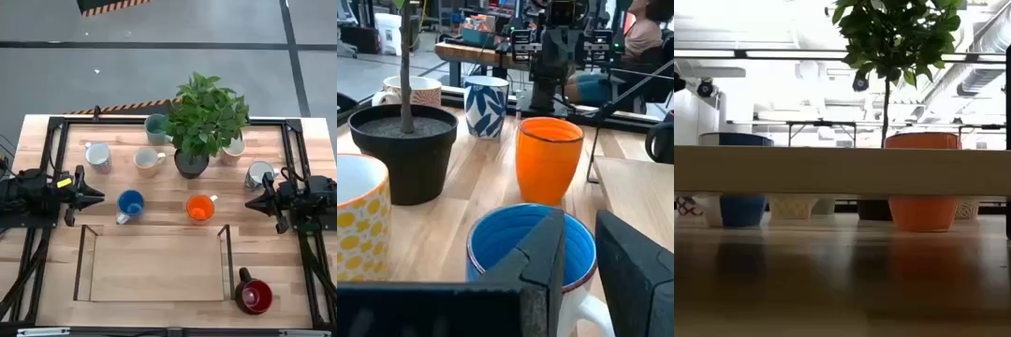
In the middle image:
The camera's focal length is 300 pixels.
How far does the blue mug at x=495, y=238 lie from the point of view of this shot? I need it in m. 0.232 m
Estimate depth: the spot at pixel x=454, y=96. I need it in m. 0.813 m
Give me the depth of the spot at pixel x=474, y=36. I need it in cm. 183.9 cm
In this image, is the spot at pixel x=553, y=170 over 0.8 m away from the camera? No
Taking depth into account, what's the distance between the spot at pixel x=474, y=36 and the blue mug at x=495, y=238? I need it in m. 1.815 m
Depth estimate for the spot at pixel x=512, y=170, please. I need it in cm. 49.2 cm
